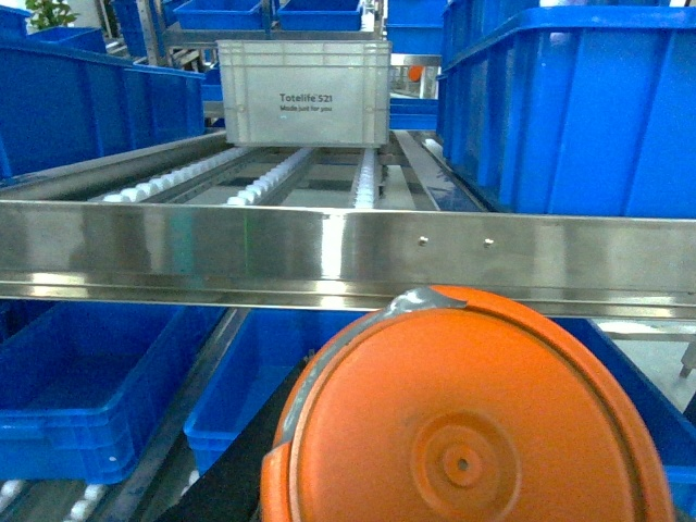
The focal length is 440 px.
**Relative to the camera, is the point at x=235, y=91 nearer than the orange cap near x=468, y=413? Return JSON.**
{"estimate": false}

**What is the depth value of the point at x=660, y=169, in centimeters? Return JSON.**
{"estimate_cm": 36.8}

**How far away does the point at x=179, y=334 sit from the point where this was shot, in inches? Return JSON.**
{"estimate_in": 40.1}

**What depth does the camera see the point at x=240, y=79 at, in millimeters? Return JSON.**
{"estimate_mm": 967}

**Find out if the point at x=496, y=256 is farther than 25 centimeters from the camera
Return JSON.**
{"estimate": true}

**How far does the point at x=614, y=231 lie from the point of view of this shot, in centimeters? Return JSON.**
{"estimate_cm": 37.4}

